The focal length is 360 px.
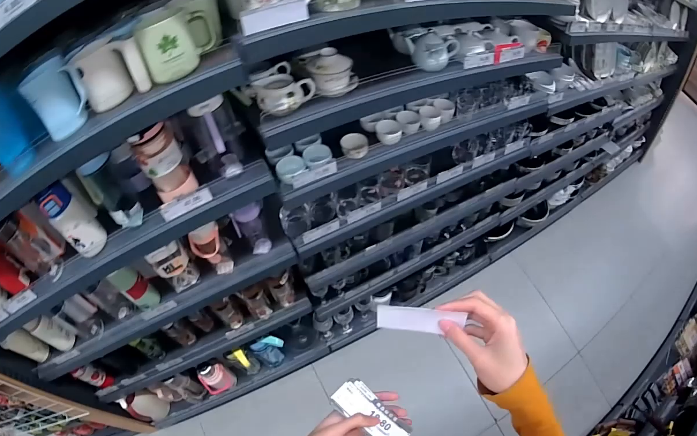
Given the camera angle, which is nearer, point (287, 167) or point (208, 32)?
point (208, 32)

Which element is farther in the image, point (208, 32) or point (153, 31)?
point (208, 32)

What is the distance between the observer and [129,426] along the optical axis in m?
1.12

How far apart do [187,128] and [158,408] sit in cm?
119.7

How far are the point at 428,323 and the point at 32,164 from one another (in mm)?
621

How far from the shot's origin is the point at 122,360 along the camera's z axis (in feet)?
2.98

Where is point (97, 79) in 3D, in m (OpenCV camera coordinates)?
(-0.355, -0.217, 0.392)

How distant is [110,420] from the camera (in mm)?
1021

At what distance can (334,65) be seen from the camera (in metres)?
0.62

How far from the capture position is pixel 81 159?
1.480 feet

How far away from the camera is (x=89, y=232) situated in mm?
545

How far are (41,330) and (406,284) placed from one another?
1.33 meters

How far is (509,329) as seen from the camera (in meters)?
0.33

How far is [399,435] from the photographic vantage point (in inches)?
14.20

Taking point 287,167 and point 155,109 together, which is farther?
point 287,167

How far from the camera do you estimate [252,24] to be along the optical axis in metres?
0.45

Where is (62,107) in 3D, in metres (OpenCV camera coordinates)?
(-0.416, -0.182, 0.381)

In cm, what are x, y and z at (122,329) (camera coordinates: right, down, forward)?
(-59.0, 28.1, 75.4)

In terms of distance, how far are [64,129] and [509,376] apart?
0.69 metres

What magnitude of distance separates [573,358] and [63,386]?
2.19 meters

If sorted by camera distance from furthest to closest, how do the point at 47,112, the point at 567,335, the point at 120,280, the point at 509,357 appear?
the point at 567,335 → the point at 120,280 → the point at 47,112 → the point at 509,357

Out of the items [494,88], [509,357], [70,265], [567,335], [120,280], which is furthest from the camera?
[567,335]

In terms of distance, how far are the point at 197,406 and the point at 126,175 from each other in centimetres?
112.3
